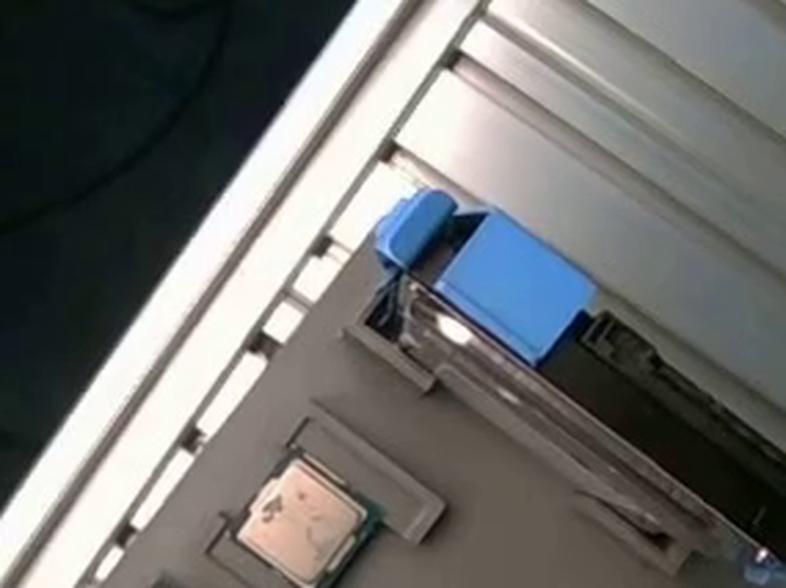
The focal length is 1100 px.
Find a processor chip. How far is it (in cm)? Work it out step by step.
Location: (301, 523)
Opposite edges: (260, 490), (347, 558)
Span in pixels = √((347 - 260)² + (558 - 490)²) = 110 px
Physical span ≈ 3.5 cm
Distance = focal length · physical span / span in pixels = 1100 · 3.5 / 110 = 35.0 cm
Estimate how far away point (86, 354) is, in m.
1.17
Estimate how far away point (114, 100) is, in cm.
117.8
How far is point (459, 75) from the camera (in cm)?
37.9
